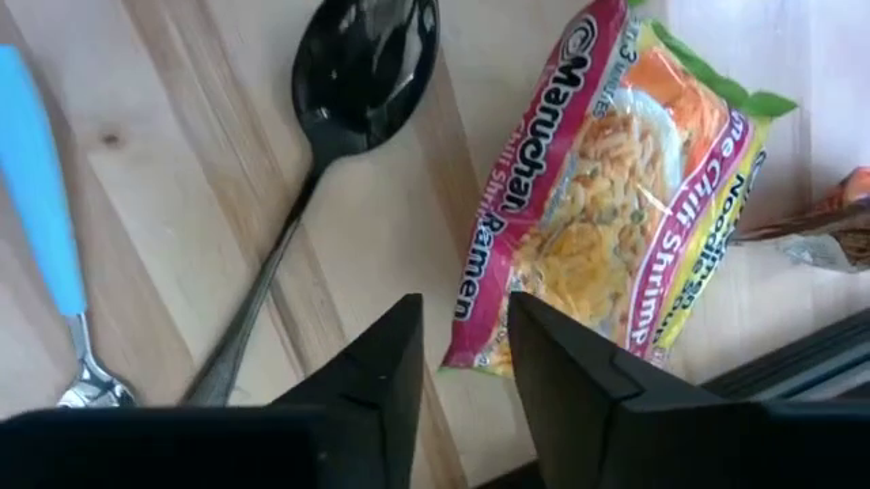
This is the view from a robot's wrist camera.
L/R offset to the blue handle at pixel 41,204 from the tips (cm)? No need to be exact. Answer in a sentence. Seen from the wrist camera, the blue handle at pixel 41,204 is offset from the fingertips by 14 cm left.
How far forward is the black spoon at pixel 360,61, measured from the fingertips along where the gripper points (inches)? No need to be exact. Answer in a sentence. The axial distance from the jaws to the black spoon at pixel 360,61 is 3 in.
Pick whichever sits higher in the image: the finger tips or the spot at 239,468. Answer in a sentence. In the image, the finger tips appear higher than the spot at 239,468.
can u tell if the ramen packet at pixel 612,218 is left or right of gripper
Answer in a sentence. Relative to the gripper, the ramen packet at pixel 612,218 is on the right.
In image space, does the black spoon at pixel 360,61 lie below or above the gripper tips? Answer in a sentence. In the image, the black spoon at pixel 360,61 is above the gripper tips.
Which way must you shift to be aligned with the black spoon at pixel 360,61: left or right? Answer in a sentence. Relative to my fingers, the black spoon at pixel 360,61 is on my left.
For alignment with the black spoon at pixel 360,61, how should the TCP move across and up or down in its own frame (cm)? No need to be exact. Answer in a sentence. The in-plane displacement from the gripper axis to the black spoon at pixel 360,61 amounts to 4 cm left and 6 cm up.
